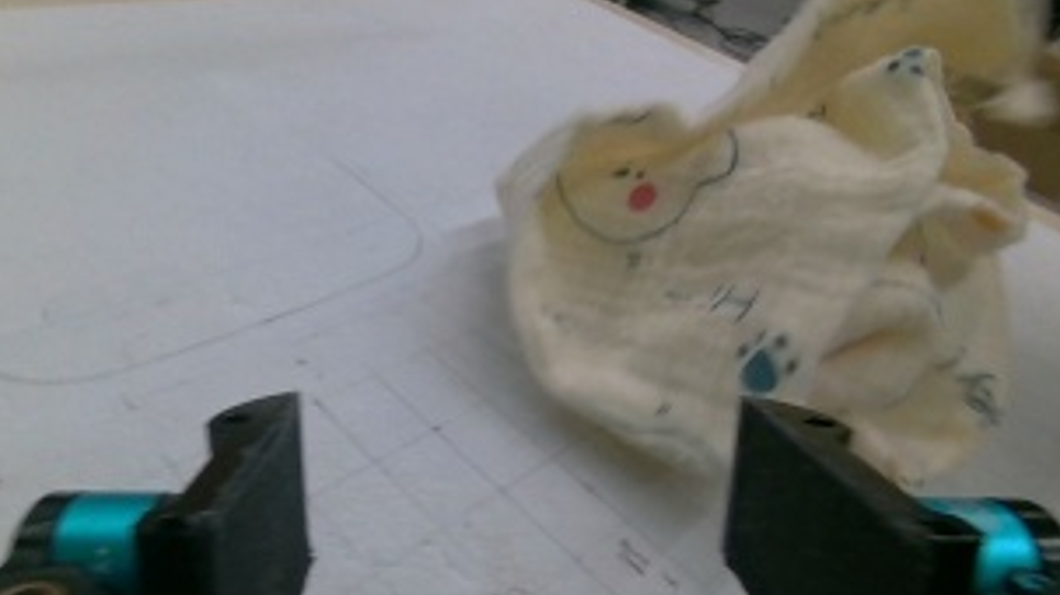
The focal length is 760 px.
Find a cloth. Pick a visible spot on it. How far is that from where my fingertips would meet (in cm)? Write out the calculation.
Where the fingertips would meet: at (509, 463), depth ≈ 11.4 cm
Cloth: at (757, 246), depth ≈ 17.8 cm
Forward = object depth - fingertip depth = 17.8 - 11.4 = 6.4 cm
Right of the fingertips ≈ 6.4 cm
Down from the fingertips ≈ -4.7 cm
Total distance = √(forward² + right² + down²) = √(6.4² + 6.4² + (-4.7)²) = 10.2 cm
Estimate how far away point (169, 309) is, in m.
0.204
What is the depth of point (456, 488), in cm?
18.0
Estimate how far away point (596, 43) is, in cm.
46.3
